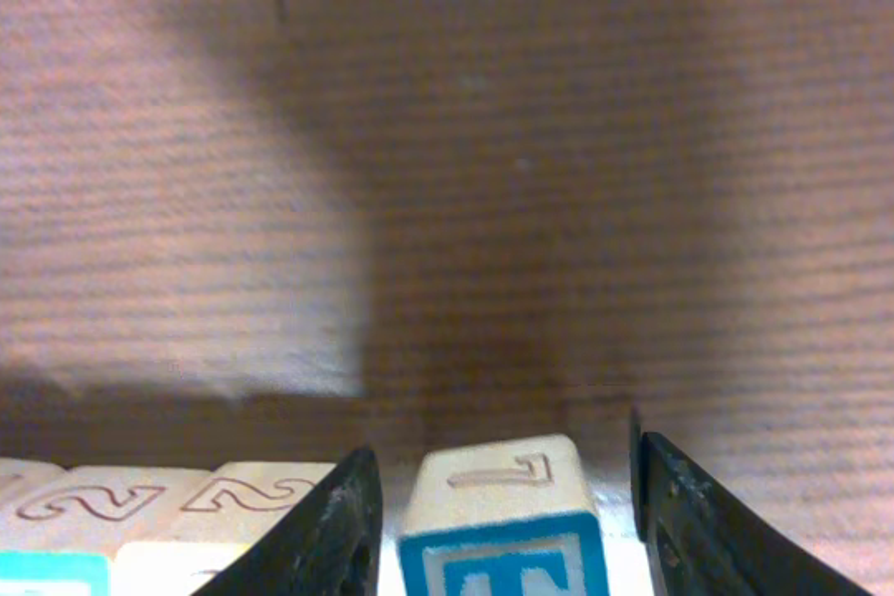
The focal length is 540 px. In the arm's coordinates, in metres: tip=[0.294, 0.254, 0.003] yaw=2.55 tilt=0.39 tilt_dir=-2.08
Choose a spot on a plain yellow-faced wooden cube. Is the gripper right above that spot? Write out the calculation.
Plain yellow-faced wooden cube: pixel (50, 537)
Where the gripper would land: (495, 492)
Error right in the picture ≈ -0.069 m
Error up in the picture ≈ -0.003 m
Picture right, in the arm's axes = (cos(yaw), sin(yaw)) = (cos(2.55), sin(2.55)) = (-0.830, 0.558)
Picture up, in the arm's axes = (-sin(yaw), cos(yaw)) = (-0.558, -0.830)
Move = error right × picture right + error up × picture up = -0.069 × (-0.830, 0.558) + (-0.003) × (-0.558, -0.830) = (0.059, -0.036) m
Goal = tip + move = (0.294, 0.254) + (0.059, -0.036) = (0.353, 0.218) m
Distance to move = √(0.059² + (-0.036)²) = 0.069 m
Lined up (within 0.02 m)? 0.069 ≥ 0.02, so no
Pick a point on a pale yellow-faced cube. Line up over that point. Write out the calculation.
Pale yellow-faced cube: pixel (249, 494)
Where the gripper would land: (495, 492)
Error right in the picture ≈ -0.044 m
Error up in the picture ≈ -0.002 m
Picture right, in the arm's axes = (cos(yaw), sin(yaw)) = (cos(2.55), sin(2.55)) = (-0.830, 0.558)
Picture up, in the arm's axes = (-sin(yaw), cos(yaw)) = (-0.558, -0.830)
Move = error right × picture right + error up × picture up = -0.044 × (-0.830, 0.558) + (-0.002) × (-0.558, -0.830) = (0.038, -0.023) m
Goal = tip + move = (0.294, 0.254) + (0.038, -0.023) = (0.332, 0.231) m
Distance to move = √(0.038² + (-0.023)²) = 0.044 m
Lined up before moving (within 0.02 m)? 0.044 ≥ 0.02, so no
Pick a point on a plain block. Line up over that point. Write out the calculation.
Plain block: pixel (7, 477)
Where the gripper would land: (495, 492)
Error right in the picture ≈ -0.092 m
Error up in the picture ≈ -0.001 m
Picture right, in the arm's axes = (cos(yaw), sin(yaw)) = (cos(2.55), sin(2.55)) = (-0.830, 0.558)
Picture up, in the arm's axes = (-sin(yaw), cos(yaw)) = (-0.558, -0.830)
Move = error right × picture right + error up × picture up = -0.092 × (-0.830, 0.558) + (-0.001) × (-0.558, -0.830) = (0.077, -0.051) m
Goal = tip + move = (0.294, 0.254) + (0.077, -0.051) = (0.371, 0.203) m
Distance to move = √(0.077² + (-0.051)²) = 0.092 m
Lined up before moving (within 0.02 m)? 0.092 ≥ 0.02, so no
